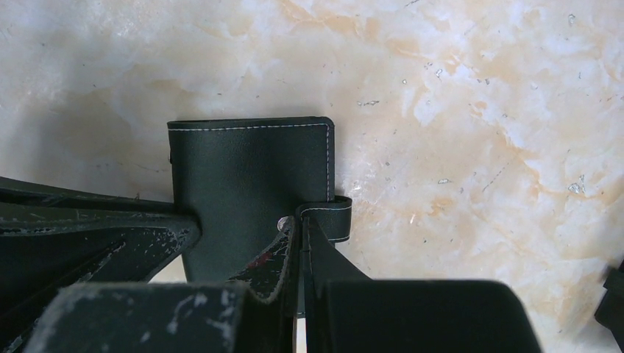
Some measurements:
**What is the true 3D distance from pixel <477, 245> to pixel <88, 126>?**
221mm

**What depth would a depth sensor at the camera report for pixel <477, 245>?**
191mm

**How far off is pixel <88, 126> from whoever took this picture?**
150mm

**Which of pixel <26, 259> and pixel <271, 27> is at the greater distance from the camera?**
pixel <271, 27>

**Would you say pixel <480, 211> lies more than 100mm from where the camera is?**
yes

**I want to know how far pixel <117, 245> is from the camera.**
118mm

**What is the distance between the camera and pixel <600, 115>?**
182mm

